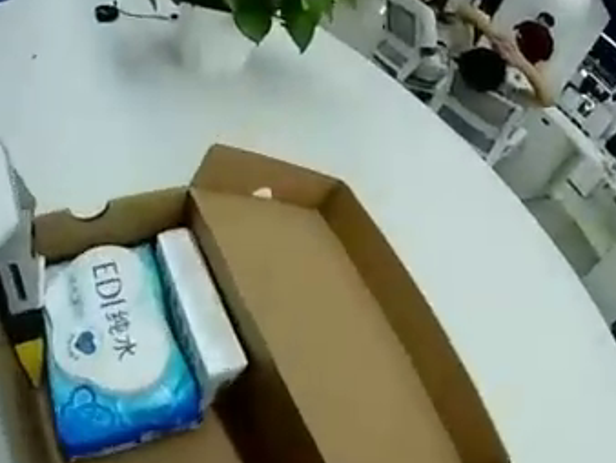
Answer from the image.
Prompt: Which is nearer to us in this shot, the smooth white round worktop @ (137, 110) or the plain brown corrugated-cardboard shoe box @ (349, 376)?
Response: the plain brown corrugated-cardboard shoe box

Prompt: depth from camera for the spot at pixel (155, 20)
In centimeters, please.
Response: 78.3 cm

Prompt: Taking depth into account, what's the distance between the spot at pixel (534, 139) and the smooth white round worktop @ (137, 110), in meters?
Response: 2.845 m

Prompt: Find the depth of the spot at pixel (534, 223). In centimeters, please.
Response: 72.9 cm

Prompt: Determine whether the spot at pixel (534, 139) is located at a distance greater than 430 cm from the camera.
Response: no

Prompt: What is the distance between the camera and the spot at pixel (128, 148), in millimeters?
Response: 424 mm

